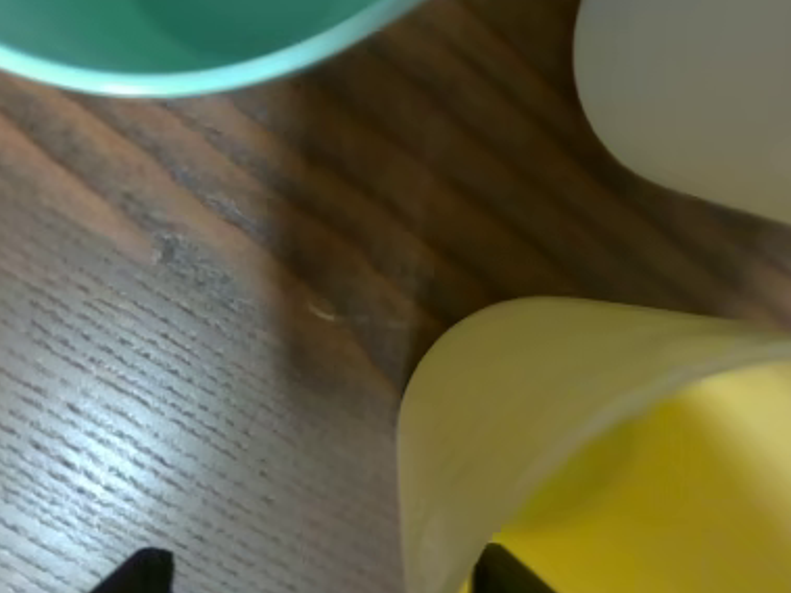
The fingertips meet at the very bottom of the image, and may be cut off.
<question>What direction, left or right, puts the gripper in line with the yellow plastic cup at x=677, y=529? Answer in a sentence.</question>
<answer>With respect to the fingers, the yellow plastic cup at x=677, y=529 is located on the right.</answer>
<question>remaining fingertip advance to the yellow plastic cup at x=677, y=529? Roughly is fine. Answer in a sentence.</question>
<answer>The gripper's remaining advance to be level with the yellow plastic cup at x=677, y=529 is 0.03 metres.</answer>
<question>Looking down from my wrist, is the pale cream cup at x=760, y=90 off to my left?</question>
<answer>Nope</answer>
